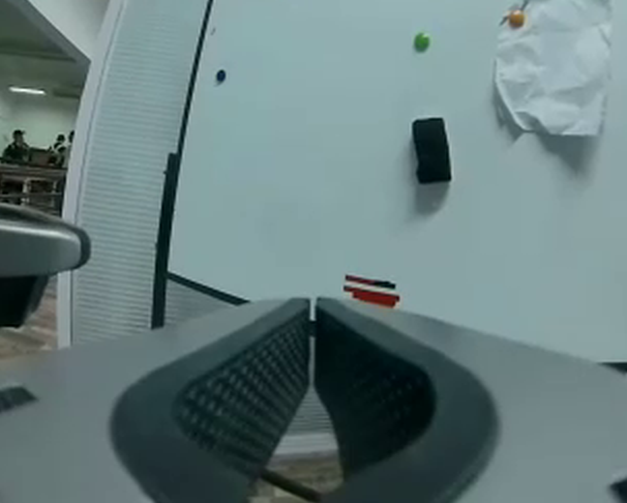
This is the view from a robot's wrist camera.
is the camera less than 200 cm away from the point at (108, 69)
Yes.

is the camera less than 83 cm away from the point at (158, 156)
No.

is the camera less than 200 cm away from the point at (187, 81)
Yes.

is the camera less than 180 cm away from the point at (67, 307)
Yes.

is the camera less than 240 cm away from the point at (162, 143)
Yes.

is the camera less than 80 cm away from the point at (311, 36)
Yes.

